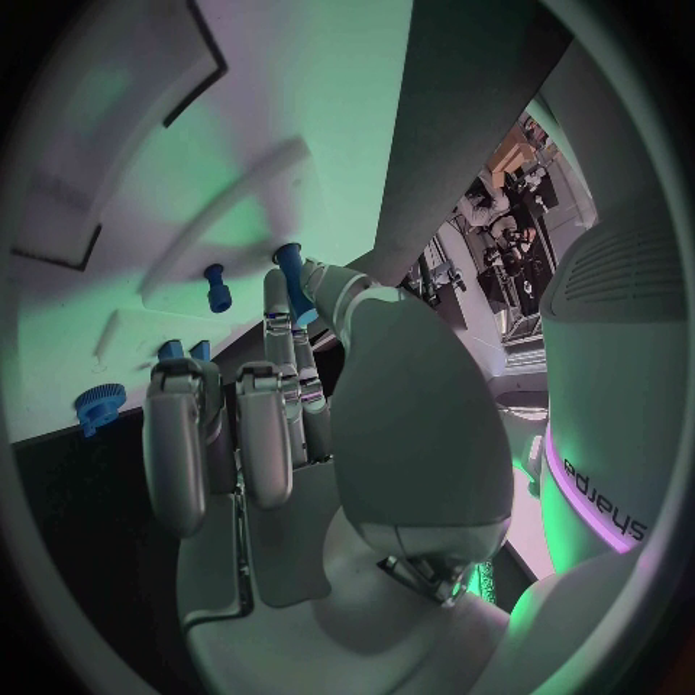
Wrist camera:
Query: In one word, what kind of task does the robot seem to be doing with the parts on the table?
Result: Assembly
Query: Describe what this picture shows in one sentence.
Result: A grey robotic hand reaches toward small blue parts on a pale table lit with green and purple light, with a cluttered room in the background.
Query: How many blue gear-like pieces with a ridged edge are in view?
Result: There is one blue gear-like piece.
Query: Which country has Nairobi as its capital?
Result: Nairobi is the capital of Kenya.
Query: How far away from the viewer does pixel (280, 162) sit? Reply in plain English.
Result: The depth of pixel (280, 162) is 2.7 inches.
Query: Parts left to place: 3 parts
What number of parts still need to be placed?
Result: 3 parts
